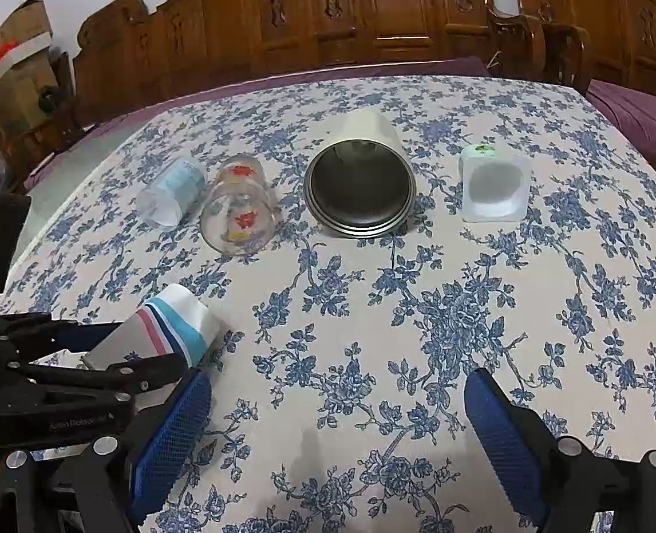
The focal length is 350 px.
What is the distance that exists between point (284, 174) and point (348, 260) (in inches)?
6.74

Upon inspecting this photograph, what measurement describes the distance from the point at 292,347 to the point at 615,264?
28.3 cm

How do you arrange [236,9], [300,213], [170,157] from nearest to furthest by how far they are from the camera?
[300,213] < [170,157] < [236,9]

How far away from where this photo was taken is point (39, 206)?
60.4cm

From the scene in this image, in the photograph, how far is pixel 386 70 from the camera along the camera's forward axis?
1049mm

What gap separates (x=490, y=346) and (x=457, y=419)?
5.7 cm

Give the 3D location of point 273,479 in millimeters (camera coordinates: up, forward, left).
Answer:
(-124, 177, 33)

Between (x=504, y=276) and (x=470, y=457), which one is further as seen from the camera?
(x=504, y=276)

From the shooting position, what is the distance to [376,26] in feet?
3.576

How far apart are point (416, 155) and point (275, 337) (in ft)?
0.905

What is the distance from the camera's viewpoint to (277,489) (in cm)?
17.2

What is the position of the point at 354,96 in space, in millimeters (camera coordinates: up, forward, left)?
(307, 583, -45)

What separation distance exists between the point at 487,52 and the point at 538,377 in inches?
50.66

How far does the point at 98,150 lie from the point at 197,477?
2.884 feet

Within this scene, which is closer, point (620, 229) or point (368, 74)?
point (620, 229)

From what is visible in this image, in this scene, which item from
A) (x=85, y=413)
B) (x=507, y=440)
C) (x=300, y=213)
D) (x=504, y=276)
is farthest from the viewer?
(x=300, y=213)

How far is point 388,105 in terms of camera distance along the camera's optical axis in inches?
20.81

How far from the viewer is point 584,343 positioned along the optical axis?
195 mm

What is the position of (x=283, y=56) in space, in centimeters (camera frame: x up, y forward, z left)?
(84.3, 123.2, 18.5)

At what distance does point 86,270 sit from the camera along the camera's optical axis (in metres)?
0.359

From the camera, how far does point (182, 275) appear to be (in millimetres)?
317

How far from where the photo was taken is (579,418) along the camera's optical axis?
162 millimetres

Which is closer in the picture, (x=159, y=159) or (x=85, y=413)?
(x=85, y=413)
